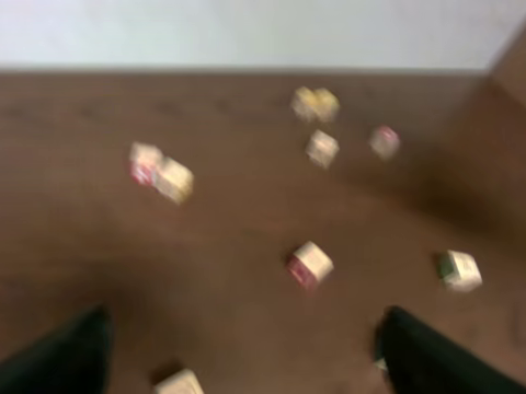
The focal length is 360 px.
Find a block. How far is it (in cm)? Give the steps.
Pixel: (310, 266)
Endpoints: (295, 279), (322, 251)
Size in the image = √((322 - 295)² + (279 - 251)²) = 39 px
Real size ≈ 4.3 cm
Distance = focal length · real size / size in the image = 360 · 4.3 / 39 = 39.7 cm
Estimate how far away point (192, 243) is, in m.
0.401
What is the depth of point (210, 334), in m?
0.341
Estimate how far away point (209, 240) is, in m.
0.408
